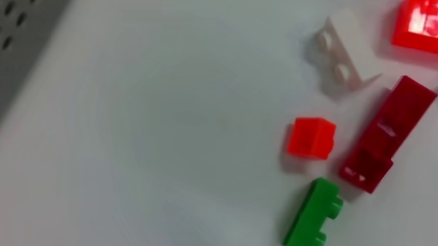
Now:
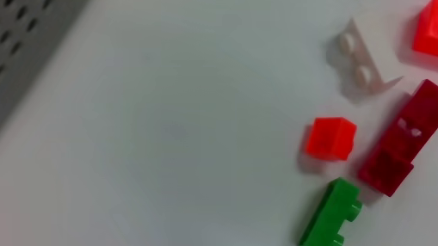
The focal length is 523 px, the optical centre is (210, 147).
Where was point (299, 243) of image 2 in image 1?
[284, 242]
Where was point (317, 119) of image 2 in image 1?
[297, 120]
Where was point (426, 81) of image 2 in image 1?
[404, 77]
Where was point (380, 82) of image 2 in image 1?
[359, 80]
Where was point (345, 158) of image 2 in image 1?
[325, 158]
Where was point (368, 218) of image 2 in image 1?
[351, 214]
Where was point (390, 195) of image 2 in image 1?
[371, 192]
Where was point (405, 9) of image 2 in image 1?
[384, 2]
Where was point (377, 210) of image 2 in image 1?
[359, 206]
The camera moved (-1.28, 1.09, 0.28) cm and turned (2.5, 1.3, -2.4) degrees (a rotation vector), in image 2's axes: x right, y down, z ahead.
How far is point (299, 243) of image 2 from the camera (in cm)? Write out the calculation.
Match in image 1: (284, 242)
Lens distortion: small
Corrected for the turn = (284, 242) rotated by (-2.5, -1.3, 2.4) degrees = (268, 268)
Shift in x = 268 - 299 = -31 px
Pixels from centre = 268 - 210 = 58 px
Depth = (focal length * move right - pixels from centre * move ahead) / shift = (523 * (-1.28) - 58 * 0.28) / (-31) = (-669.44 - 16.24) / (-31) = -685.68 / (-31) = 22.1 cm
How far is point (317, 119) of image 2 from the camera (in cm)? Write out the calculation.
Match in image 1: (297, 120)
Lens distortion: small
Corrected for the turn = (297, 120) rotated by (-2.5, -1.3, 2.4) degrees = (285, 146)
Shift in x = 285 - 317 = -32 px
Pixels from centre = 285 - 210 = 75 px
Depth = (focal length * move right - pixels from centre * move ahead) / shift = (523 * (-1.28) - 75 * 0.28) / (-32) = (-669.44 - 21) / (-32) = -690.44 / (-32) = 21.6 cm
